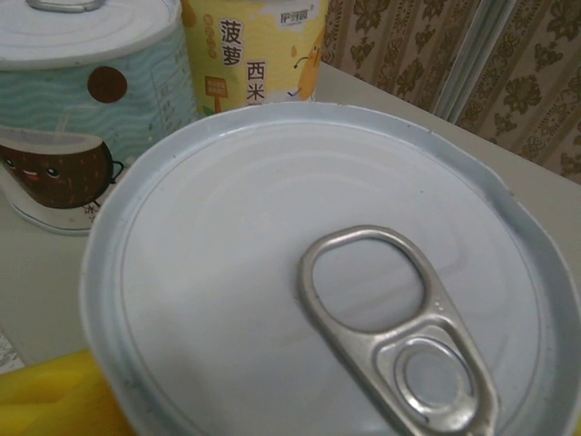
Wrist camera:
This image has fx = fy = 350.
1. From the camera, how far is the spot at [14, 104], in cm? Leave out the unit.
8.7
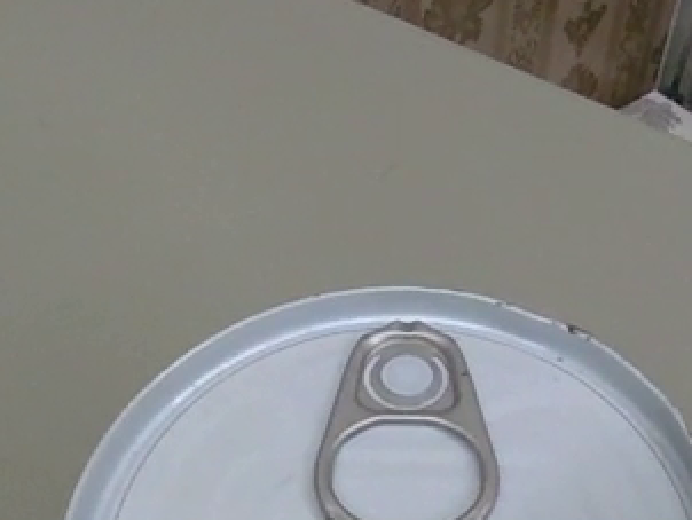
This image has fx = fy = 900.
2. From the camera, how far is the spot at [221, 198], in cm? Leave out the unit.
22.9
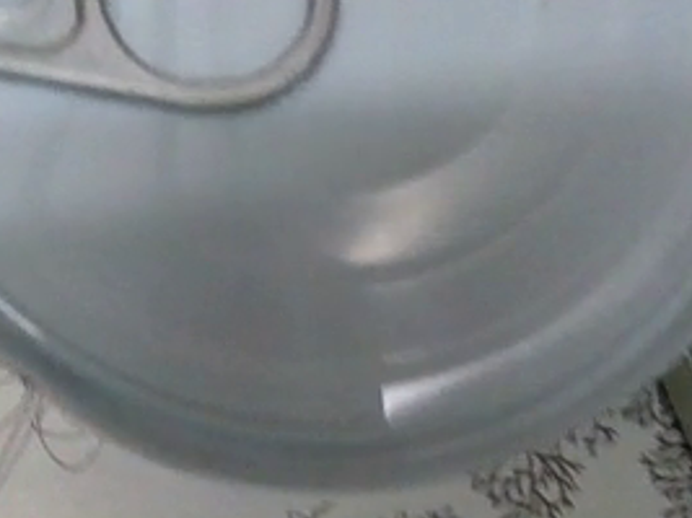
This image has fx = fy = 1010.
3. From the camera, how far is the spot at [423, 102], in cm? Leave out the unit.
7.4
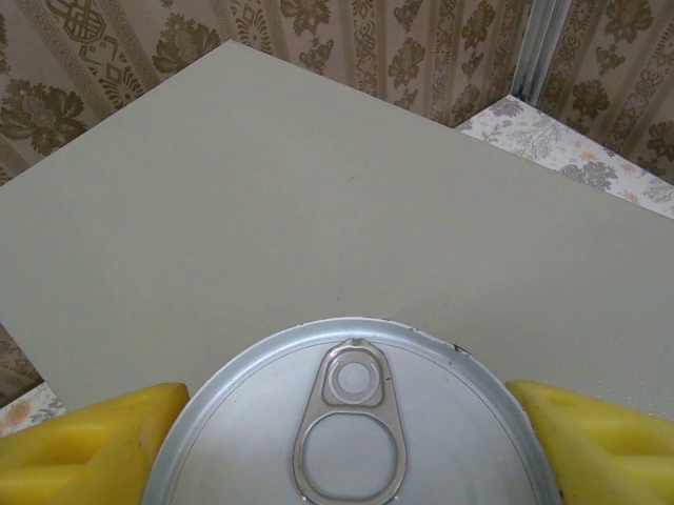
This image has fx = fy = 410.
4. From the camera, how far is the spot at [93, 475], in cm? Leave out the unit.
6.3
